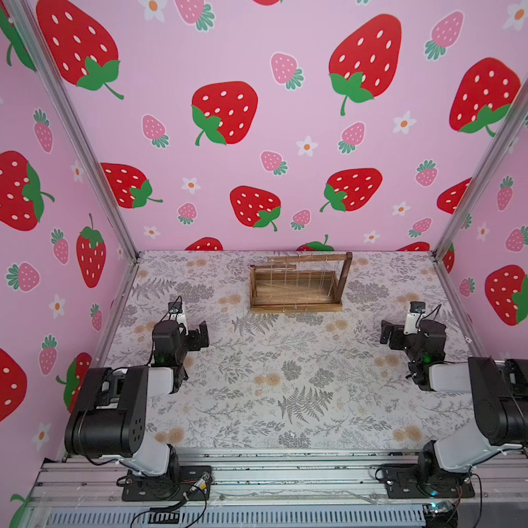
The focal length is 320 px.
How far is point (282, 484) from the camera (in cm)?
76.5
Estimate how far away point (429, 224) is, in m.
1.183
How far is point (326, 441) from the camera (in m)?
0.818
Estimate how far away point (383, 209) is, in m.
1.130
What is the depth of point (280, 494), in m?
0.744
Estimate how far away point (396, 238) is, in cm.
123.3
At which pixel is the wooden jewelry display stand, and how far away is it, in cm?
(287, 284), 115.4 cm
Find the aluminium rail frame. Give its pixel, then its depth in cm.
(83, 491), 75.3 cm
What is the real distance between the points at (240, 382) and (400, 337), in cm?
46.4
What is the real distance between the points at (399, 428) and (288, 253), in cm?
69.2
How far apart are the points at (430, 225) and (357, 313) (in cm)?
45.2
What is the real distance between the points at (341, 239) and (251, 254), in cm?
35.3
